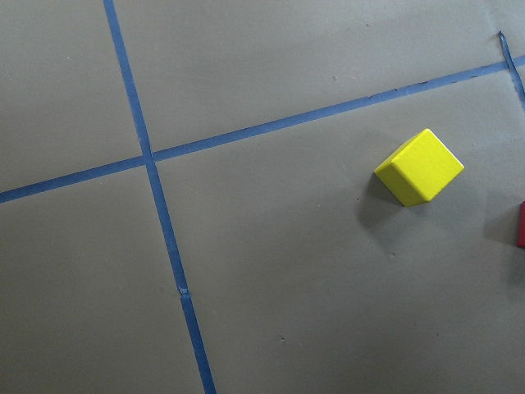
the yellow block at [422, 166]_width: 6.3 centimeters
